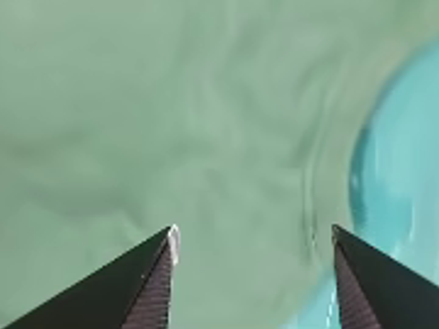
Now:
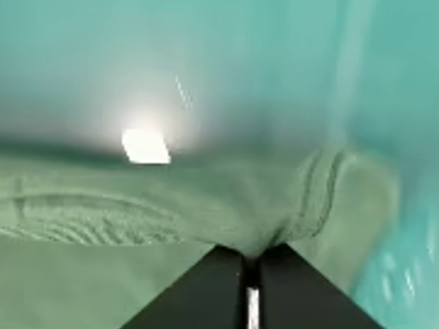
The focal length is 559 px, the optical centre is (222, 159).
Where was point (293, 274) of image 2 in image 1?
on the gripper
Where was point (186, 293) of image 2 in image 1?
on the gripper
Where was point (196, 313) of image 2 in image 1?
on the gripper
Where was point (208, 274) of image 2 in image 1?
on the gripper
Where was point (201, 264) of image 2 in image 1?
on the gripper
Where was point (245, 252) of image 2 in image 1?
on the gripper
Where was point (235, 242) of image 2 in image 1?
on the gripper
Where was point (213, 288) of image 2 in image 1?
on the gripper
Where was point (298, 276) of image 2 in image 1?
on the gripper
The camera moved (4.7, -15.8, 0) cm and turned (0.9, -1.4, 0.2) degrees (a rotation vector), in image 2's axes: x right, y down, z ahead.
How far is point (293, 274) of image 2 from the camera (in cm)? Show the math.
In image 1: it moves with the camera, so can't triangulate
Depth by eye ≈ 13.0 cm
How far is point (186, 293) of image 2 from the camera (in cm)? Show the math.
In image 1: it moves with the camera, so can't triangulate
Depth by eye ≈ 12.0 cm
